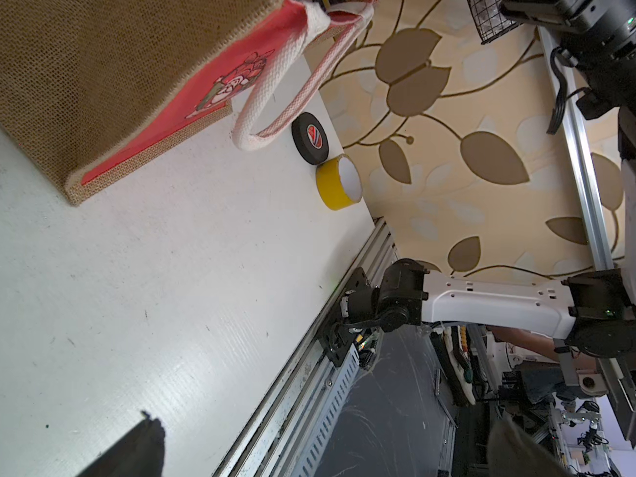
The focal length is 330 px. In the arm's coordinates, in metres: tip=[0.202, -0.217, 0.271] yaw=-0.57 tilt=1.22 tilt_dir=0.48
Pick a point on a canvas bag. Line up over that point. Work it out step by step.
Canvas bag: pixel (105, 55)
Spot straight below the gripper: (35, 436)
Offset right in the picture ≈ -0.066 m (as if seen from straight overhead; perspective puts the point's pixel right of the landing spot)
Offset up in the picture ≈ 0.207 m
Picture right, in the arm's axes = (cos(yaw), sin(yaw)) = (cos(-0.57), sin(-0.57)) = (0.842, -0.540)
Picture up, in the arm's axes = (-sin(yaw), cos(yaw)) = (0.540, 0.842)
Move = offset right × picture right + offset up × picture up = -0.066 × (0.842, -0.540) + 0.207 × (0.540, 0.842) = (0.056, 0.210) m
Goal = tip + move = (0.202, -0.217) + (0.056, 0.210) = (0.258, -0.007) m
Length of the move = √(0.056² + 0.210²) = 0.217 m
Lined up before the move (within 0.02 m)? 0.217 ≥ 0.02, so no
